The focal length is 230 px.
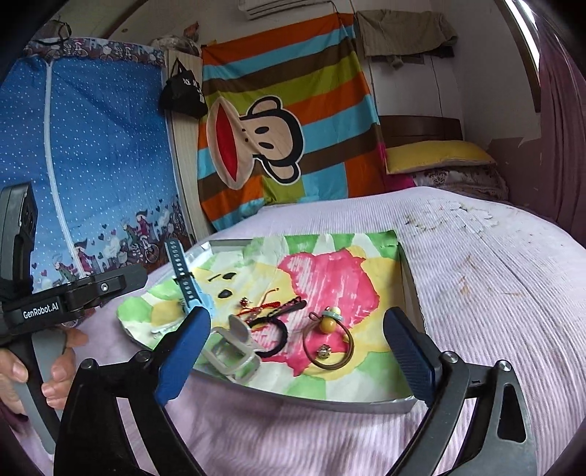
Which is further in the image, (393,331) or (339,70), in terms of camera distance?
(339,70)

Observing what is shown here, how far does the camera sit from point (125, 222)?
0.81 meters

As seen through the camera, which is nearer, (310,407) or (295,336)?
(310,407)

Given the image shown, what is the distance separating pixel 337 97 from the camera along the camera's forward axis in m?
1.29

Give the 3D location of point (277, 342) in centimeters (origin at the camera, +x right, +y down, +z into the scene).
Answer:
(-1.8, 10.1, 22.4)

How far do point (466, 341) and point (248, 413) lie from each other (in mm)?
209

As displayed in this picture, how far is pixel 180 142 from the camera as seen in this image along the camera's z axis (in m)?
1.20

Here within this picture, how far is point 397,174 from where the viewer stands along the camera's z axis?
1034 millimetres

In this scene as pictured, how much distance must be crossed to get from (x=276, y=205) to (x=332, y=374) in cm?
117.8

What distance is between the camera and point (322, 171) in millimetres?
1415

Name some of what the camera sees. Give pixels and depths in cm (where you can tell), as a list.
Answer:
- blue watch [183, 282]: 23.8 cm
- brown beaded bracelet [328, 344]
- metal tray [410, 282]: 23.4 cm
- black hair tie [273, 339]

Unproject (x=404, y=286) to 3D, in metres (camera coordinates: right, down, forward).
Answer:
(0.136, 0.048, 0.254)

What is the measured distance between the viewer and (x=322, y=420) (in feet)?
0.46

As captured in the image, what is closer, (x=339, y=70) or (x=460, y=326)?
(x=460, y=326)

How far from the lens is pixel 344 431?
125mm

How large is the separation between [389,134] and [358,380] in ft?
5.34

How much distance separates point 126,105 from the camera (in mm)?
720

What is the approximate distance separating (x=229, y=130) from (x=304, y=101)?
57.1 cm
